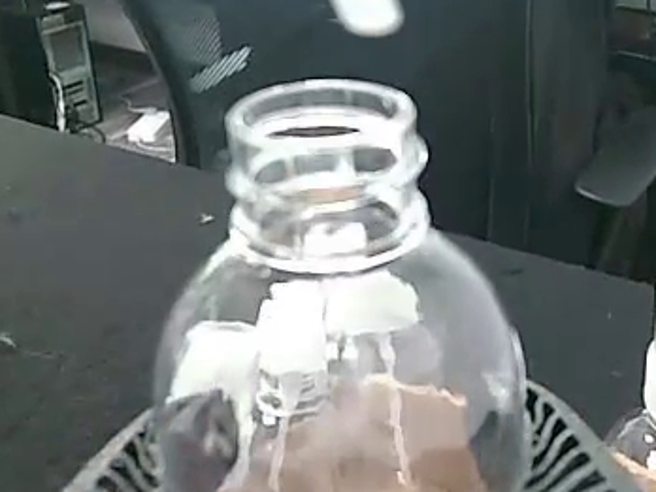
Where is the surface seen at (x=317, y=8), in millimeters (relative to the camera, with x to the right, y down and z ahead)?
(-8, -185, 670)

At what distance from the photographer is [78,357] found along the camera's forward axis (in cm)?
38.9

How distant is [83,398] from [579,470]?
29.8 cm

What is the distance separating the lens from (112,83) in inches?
101.72

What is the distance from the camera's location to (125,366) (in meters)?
0.382

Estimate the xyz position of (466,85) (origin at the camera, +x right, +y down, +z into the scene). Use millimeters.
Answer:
(109, -127, 670)

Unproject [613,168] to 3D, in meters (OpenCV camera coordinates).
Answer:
(0.292, -0.079, 0.857)

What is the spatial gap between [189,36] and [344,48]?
166 mm

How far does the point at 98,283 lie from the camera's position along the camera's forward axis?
1.445 ft

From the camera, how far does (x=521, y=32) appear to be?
2.048ft

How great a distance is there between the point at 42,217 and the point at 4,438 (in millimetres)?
182

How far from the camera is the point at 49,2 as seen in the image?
231.3 cm

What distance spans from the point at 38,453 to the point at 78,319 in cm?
8.7

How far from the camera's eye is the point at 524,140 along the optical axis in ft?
2.218

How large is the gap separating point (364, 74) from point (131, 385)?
39.9cm

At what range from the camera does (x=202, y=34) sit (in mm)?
771

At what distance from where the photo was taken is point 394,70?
68.4cm
